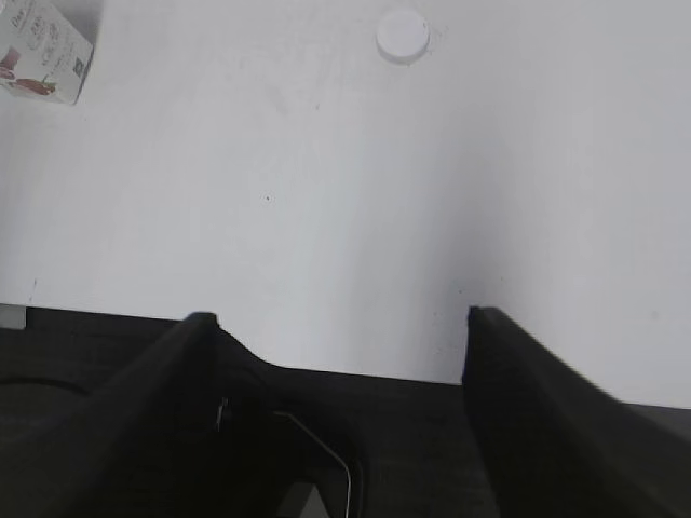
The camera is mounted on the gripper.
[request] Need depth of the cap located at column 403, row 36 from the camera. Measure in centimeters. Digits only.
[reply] 40.1
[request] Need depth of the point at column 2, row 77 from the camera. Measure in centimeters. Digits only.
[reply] 37.1
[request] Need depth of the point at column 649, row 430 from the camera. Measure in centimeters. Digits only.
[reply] 7.4
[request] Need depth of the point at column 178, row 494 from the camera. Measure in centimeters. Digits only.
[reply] 9.6
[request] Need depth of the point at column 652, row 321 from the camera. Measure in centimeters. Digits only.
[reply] 35.2
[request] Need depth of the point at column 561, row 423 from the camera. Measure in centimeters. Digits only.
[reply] 7.6
